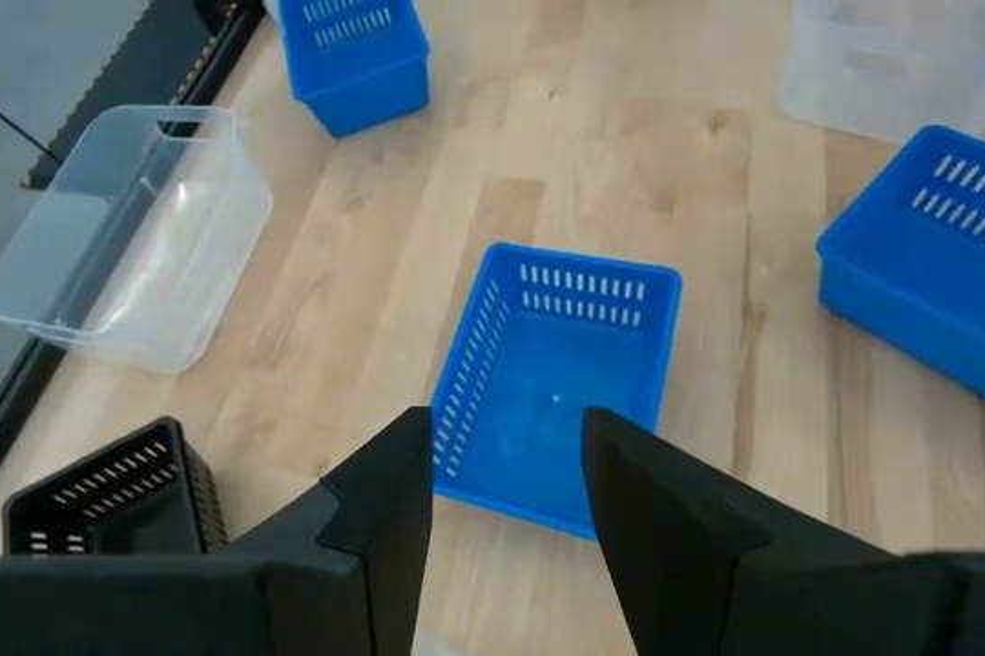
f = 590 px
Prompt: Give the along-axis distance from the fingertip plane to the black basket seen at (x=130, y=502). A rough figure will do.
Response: 22 cm

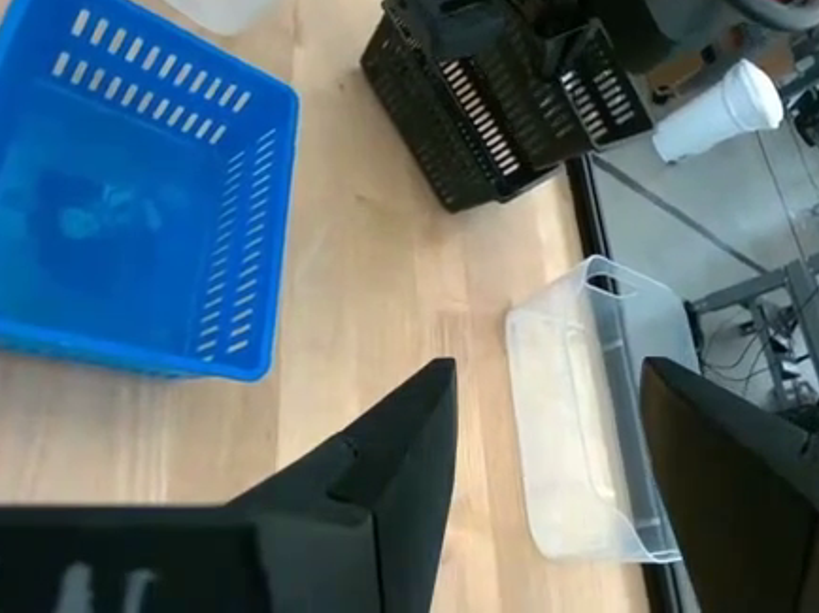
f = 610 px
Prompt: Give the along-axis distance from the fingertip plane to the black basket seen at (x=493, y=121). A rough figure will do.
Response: 32 cm

